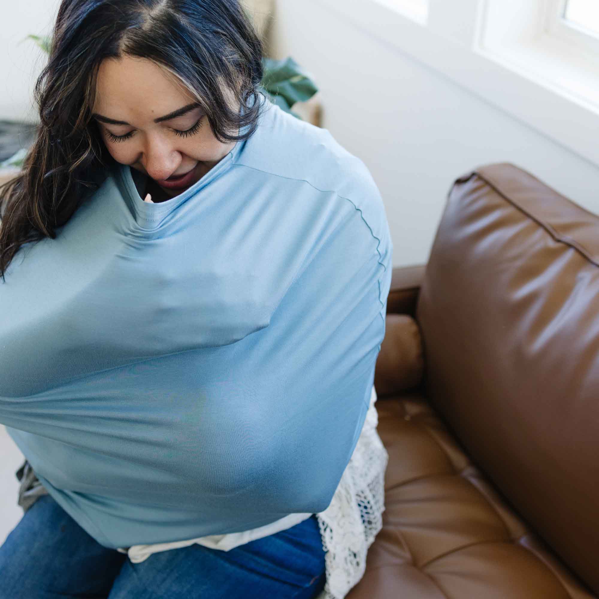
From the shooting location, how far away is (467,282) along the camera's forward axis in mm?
1117

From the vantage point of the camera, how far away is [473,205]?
115cm

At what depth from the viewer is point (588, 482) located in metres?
0.87

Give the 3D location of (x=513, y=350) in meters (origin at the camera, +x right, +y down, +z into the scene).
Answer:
(0.35, 0.08, 1.01)

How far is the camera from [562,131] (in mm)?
1183

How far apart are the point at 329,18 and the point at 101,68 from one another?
1.60m

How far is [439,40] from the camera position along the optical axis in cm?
148

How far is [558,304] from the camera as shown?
0.97 meters

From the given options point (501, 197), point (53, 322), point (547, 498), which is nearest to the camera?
point (53, 322)

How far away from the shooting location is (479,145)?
4.88ft

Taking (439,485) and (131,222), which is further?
(439,485)

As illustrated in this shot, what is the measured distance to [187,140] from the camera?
2.67 ft

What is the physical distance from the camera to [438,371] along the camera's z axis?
122 cm

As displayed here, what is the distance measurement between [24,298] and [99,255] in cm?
13

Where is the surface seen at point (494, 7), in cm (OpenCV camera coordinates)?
(42, -63, 133)

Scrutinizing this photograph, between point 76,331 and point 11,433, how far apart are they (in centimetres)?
43

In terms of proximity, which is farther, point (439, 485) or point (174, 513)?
point (439, 485)

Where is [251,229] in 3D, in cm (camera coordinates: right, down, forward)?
(-6, -9, 79)

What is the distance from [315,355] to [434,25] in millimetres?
1041

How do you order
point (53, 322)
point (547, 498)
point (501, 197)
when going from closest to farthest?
point (53, 322)
point (547, 498)
point (501, 197)

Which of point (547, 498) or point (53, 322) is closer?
point (53, 322)

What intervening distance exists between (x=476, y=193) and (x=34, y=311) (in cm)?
80

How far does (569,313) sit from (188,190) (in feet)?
1.97
